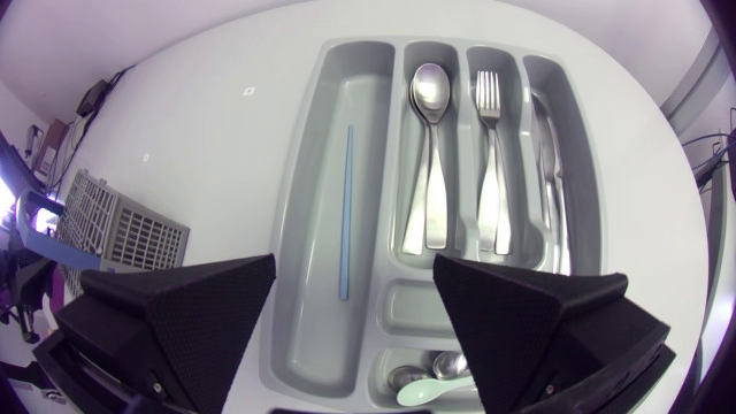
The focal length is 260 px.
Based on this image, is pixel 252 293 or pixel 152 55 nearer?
pixel 252 293

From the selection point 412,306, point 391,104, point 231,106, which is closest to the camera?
point 412,306

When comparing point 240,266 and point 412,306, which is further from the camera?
point 412,306

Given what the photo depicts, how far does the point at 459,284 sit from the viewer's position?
87 mm

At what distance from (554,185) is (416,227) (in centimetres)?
15.1

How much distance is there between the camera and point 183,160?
322 mm

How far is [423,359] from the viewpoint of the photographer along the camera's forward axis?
0.181 m

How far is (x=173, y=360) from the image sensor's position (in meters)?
0.040

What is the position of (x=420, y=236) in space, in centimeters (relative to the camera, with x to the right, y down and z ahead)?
(5.5, 3.7, 22.2)

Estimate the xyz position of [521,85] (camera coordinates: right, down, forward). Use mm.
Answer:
(161, -107, 205)

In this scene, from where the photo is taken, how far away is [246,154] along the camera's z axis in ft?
0.975

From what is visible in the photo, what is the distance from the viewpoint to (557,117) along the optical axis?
216 millimetres

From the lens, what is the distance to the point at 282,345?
192 mm

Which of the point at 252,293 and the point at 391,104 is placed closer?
the point at 252,293

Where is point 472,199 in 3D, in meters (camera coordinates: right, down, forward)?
(0.096, 0.005, 0.204)

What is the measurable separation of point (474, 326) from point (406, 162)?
0.191 metres

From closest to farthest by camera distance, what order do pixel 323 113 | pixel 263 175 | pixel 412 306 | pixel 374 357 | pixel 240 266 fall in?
pixel 240 266, pixel 374 357, pixel 412 306, pixel 323 113, pixel 263 175

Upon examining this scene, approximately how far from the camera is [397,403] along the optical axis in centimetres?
15.6

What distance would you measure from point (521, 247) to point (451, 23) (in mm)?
340

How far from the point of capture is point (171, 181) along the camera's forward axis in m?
0.313

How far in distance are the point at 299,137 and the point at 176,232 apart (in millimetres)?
186

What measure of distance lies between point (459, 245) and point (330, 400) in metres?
0.159

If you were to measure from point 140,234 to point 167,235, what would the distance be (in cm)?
3.8
